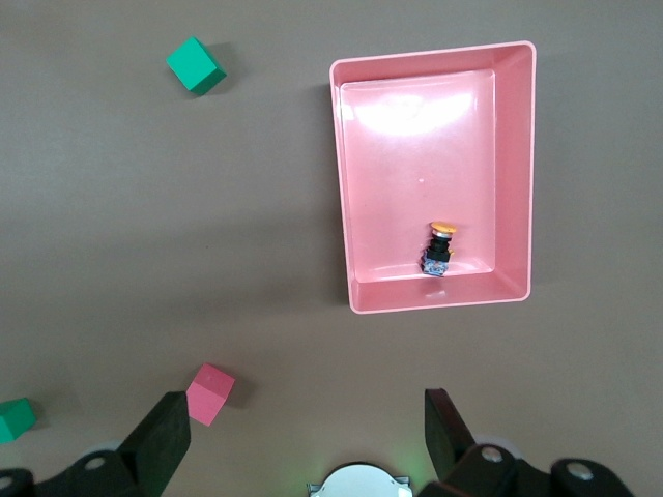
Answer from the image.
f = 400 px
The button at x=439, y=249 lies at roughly 59.7 cm from the camera.
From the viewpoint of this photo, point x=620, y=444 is 70.5 cm away.
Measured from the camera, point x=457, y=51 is 47.2 cm away.
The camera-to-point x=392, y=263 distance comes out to 63.3 cm.
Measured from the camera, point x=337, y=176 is 60.2 cm away.
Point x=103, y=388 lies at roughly 69.9 cm from the camera.
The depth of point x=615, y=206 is 60.3 cm.
